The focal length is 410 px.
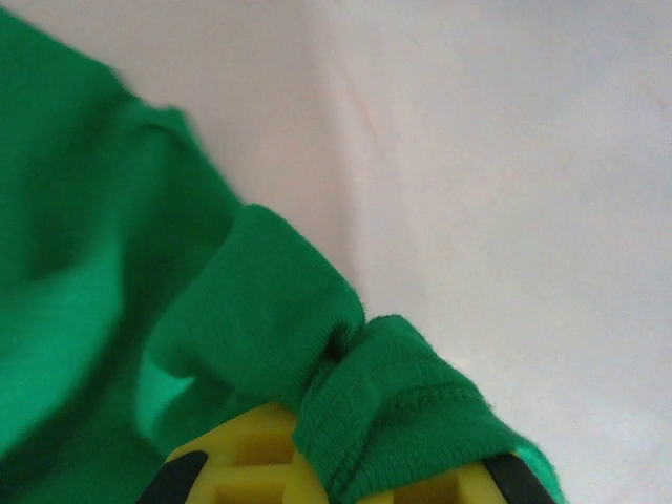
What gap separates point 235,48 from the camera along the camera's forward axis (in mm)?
178

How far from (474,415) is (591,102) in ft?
0.716

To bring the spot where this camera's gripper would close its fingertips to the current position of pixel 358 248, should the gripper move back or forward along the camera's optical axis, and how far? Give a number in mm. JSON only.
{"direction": "forward", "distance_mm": 80}

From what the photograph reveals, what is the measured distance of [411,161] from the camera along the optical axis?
7.36 inches

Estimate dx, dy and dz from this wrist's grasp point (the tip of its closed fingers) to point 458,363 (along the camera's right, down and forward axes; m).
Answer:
(0.050, 0.012, 0.080)

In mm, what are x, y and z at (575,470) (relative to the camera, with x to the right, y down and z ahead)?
(103, 94, 175)

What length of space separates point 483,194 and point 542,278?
0.156 ft

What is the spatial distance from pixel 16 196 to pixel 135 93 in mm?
59

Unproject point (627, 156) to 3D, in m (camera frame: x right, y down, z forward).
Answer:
(0.154, -0.050, 0.216)

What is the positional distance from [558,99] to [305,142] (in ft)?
0.453

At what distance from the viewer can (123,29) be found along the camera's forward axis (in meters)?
0.169

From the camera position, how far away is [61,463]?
0.420 feet

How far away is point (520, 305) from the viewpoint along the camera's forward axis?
185 mm

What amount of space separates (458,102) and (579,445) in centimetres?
16.5

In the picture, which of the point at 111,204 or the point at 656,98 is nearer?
the point at 111,204

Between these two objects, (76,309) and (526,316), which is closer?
(76,309)

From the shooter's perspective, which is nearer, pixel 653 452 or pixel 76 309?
pixel 76 309

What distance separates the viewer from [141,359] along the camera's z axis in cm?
13.8

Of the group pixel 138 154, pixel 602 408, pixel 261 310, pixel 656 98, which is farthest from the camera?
pixel 656 98

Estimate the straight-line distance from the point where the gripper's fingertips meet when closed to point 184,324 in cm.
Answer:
4.1

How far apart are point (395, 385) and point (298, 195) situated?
11.6 centimetres

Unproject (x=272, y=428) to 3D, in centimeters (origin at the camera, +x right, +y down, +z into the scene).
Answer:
(-1.1, 3.1, 7.2)

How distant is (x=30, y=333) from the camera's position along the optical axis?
0.125m

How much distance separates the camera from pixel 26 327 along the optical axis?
12.5cm

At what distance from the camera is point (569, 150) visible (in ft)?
0.683

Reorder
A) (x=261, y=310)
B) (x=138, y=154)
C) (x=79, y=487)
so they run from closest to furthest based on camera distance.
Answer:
(x=261, y=310) < (x=79, y=487) < (x=138, y=154)

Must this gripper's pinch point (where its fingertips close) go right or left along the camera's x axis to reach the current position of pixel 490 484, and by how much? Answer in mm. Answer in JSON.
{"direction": "right", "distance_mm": 19}
